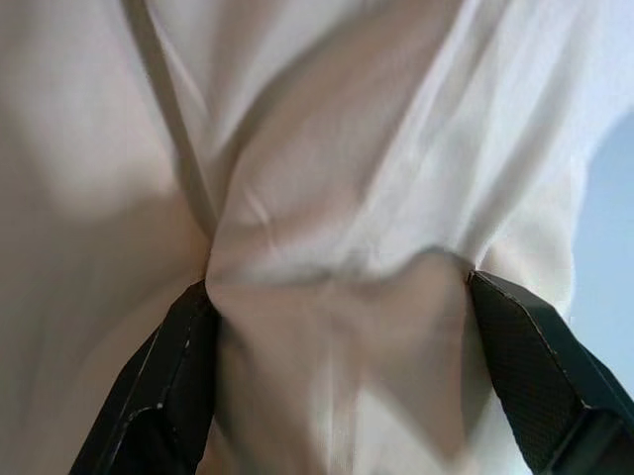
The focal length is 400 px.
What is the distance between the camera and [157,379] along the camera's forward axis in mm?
70

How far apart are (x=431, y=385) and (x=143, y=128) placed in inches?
3.39

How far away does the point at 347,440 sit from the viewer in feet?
0.27

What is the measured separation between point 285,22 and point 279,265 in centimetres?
4.9

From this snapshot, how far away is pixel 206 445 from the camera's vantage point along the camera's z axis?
3.47 inches

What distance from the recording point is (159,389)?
0.07 meters

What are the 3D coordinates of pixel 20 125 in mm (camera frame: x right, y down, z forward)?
(-56, -20, 75)

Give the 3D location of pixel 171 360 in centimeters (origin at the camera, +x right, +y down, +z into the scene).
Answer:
(-2.6, 2.3, 7.3)

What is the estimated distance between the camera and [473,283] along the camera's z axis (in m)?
0.10

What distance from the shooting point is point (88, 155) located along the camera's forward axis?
3.25 inches

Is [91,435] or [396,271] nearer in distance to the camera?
[91,435]

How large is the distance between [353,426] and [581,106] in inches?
3.77

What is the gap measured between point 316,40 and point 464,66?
0.098ft

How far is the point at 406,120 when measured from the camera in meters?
0.08

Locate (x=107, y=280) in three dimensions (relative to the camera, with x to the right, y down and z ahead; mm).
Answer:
(-48, 11, 91)

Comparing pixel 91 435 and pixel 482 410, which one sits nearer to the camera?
pixel 91 435

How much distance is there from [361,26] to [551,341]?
70mm

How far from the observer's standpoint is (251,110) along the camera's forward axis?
3.24 inches

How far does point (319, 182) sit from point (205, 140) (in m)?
0.03

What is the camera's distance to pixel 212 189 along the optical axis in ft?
0.29
